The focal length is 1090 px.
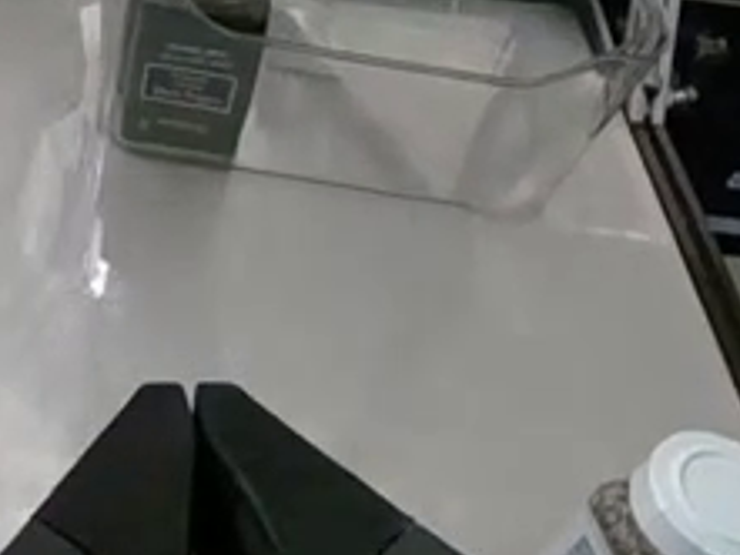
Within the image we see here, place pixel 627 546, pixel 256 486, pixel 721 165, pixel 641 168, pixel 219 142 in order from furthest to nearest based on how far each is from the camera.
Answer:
pixel 721 165 > pixel 641 168 > pixel 219 142 > pixel 627 546 > pixel 256 486

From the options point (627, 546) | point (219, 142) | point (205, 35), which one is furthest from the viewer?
point (219, 142)

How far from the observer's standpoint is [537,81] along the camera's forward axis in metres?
0.63

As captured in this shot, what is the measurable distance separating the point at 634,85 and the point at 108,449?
594 mm

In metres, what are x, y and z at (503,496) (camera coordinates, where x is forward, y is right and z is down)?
(0.456, 0.049, 0.086)

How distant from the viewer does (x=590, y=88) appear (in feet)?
2.15

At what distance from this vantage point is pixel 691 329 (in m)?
0.55

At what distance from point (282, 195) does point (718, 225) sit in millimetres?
437

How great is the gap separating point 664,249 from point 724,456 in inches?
10.10

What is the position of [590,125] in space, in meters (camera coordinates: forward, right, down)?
(0.636, 0.114, -0.084)

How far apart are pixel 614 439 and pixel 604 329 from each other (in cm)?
6.2

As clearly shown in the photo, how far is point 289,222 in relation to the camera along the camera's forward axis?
20.77 inches

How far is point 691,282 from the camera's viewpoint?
1.890 feet

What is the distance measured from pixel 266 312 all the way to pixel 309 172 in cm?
10.0

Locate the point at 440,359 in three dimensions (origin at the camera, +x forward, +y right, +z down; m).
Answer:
(0.496, 0.027, 0.036)

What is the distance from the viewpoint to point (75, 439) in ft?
1.35

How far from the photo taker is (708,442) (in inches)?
13.59

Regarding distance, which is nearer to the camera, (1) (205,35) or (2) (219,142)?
(1) (205,35)

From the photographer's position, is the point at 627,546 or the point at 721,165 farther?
the point at 721,165

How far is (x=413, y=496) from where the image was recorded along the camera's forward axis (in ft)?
1.45

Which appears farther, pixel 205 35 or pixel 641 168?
pixel 641 168

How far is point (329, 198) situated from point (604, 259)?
13.5 centimetres

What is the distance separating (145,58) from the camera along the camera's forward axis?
1.637 ft
